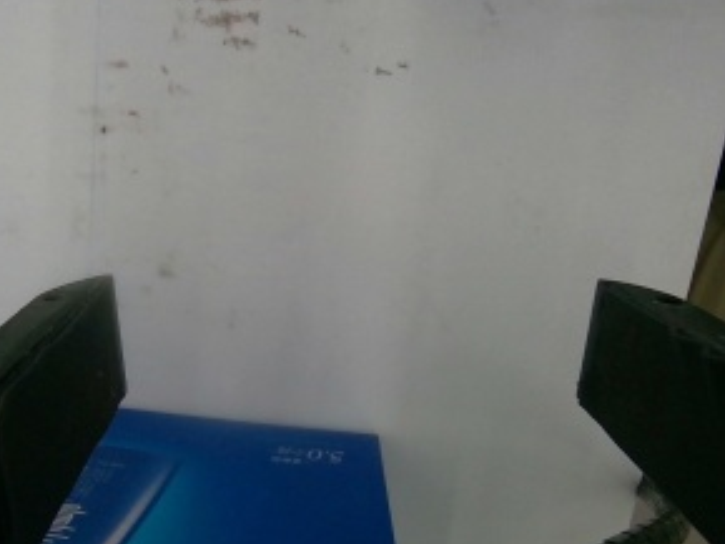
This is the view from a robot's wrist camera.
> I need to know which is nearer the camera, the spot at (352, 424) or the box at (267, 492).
the box at (267, 492)
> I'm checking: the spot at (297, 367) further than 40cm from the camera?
no
